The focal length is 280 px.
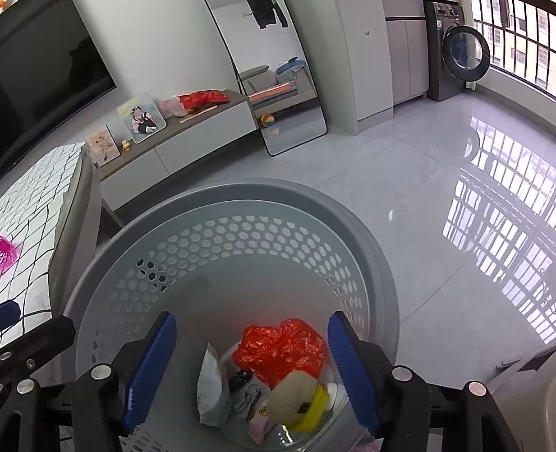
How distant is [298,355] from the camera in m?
0.318

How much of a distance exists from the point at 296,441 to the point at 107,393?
0.328 metres

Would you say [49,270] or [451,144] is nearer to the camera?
[49,270]

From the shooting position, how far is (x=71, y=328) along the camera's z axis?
0.359ft

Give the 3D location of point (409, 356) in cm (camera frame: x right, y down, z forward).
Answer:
(40.5, 37.6, 69.7)

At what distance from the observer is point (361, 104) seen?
57.39 inches

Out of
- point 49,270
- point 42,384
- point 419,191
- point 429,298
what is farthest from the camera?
point 419,191

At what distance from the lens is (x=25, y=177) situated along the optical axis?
0.512 m

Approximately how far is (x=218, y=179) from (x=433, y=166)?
117.6 centimetres

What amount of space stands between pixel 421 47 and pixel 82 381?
220.6cm

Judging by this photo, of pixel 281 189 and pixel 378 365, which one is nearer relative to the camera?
pixel 378 365

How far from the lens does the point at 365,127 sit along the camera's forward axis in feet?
5.171

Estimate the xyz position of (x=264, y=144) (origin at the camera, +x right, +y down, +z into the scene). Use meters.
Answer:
(-0.072, -0.473, 1.563)

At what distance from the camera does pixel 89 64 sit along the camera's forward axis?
95.5 centimetres

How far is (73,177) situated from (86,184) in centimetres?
3.7

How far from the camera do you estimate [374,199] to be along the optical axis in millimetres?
1178

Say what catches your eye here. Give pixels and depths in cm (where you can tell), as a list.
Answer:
- red plastic bag (279, 346): 32.2 cm
- yellow ring (311, 410)
- beige fluffy puff (292, 394): 27.8 cm
- grey perforated basket (241, 191): 25.3 cm

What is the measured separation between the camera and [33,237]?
0.810 ft
